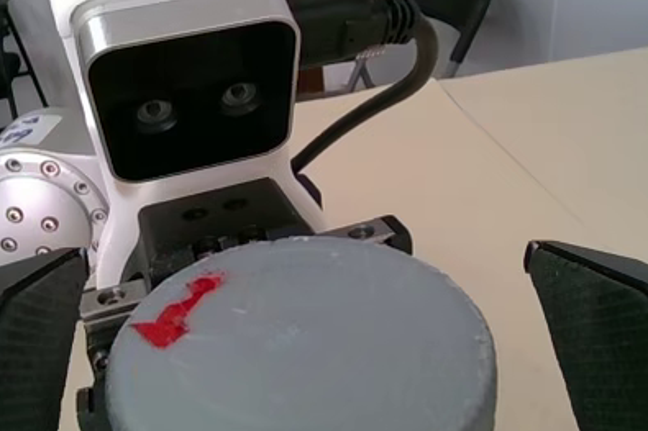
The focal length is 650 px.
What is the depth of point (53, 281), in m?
0.082
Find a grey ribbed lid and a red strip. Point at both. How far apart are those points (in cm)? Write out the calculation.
Grey ribbed lid: at (314, 415), depth ~ 6.7 cm
Red strip: at (168, 328), depth ~ 8.1 cm
Offset across the image ~ 1.8 cm
Depth offset = 8.1 - 6.7 = 1.4 cm
Distance = sqrt(offset across the image**2 + depth offset**2) = sqrt(1.8**2 + 1.4**2) = 2.3 cm
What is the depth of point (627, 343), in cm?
7.6
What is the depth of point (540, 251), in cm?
9.7
